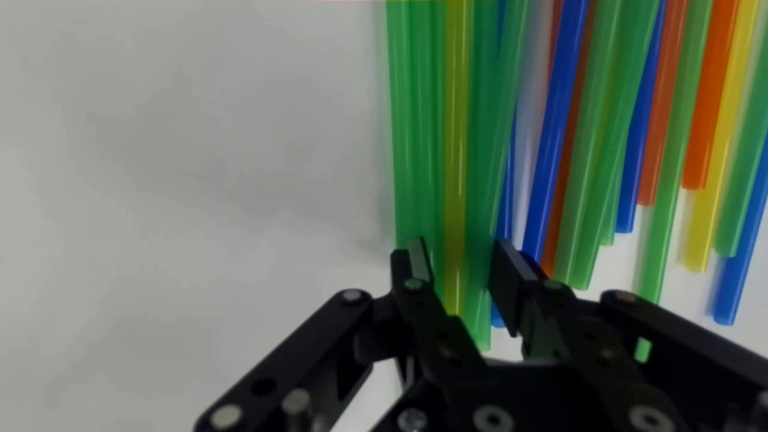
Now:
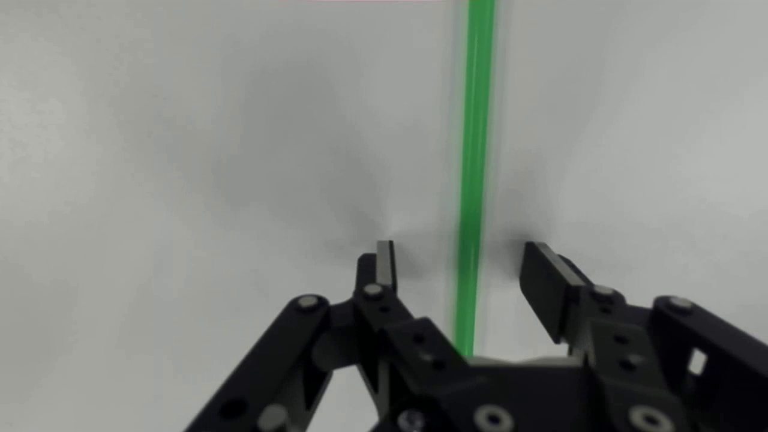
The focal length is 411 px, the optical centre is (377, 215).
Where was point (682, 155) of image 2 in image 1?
[31, 120]
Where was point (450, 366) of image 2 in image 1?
on the gripper
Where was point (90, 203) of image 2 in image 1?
out of view
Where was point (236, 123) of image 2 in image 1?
out of view
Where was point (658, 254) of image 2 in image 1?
[61, 226]
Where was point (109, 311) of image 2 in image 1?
out of view
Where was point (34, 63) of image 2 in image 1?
out of view
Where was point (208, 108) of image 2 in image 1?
out of view
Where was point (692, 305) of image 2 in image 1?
on the gripper
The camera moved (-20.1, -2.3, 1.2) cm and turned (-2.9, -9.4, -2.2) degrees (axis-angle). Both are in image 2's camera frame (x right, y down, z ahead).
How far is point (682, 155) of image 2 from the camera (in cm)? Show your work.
Same point in image 1: (31, 120)
Lens distortion: small
With the camera's turn undone = (31, 120) rotated by (2.9, 9.4, 2.2) degrees = (133, 99)
Disparity in x = 133 - 682 = -549 px
Pixels from centre = 133 - 377 = -244 px
Depth = (focal length * move right - pixels from centre * move ahead) / disparity = (411 * (-20.1) - (-244) * 1.2) / (-549) = (-8261.1 - (-292.8)) / (-549) = -7968.3 / (-549) = 14.5 cm
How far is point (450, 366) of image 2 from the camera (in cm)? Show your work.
Same point in image 1: it moves with the camera, so can't triangulate
Depth by eye: about 8.4 cm
